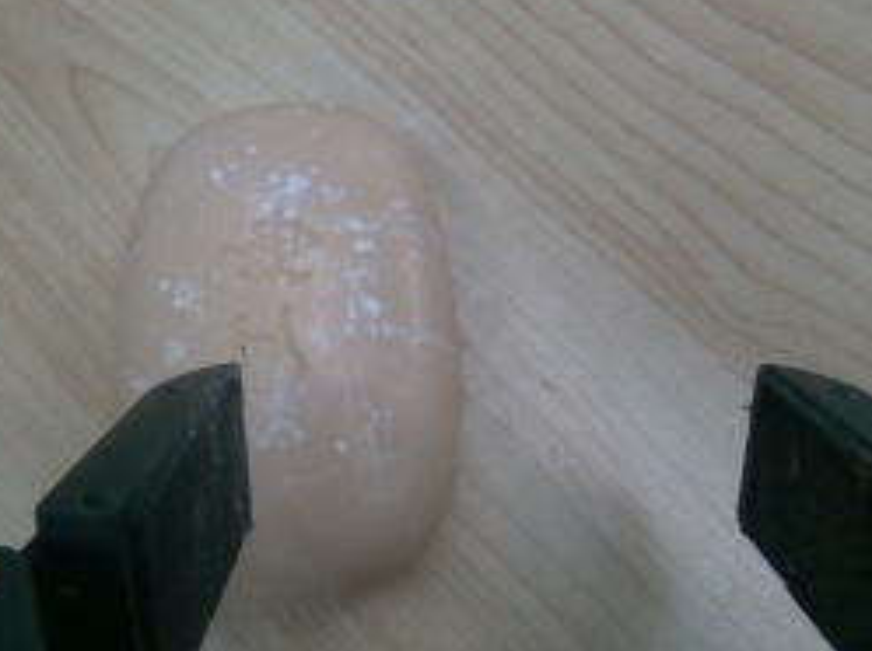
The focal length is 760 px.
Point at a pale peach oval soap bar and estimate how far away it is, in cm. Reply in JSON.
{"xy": [285, 278], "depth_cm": 12.2}
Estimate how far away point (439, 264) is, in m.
0.130
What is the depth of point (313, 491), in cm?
11.3
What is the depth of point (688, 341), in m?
0.145
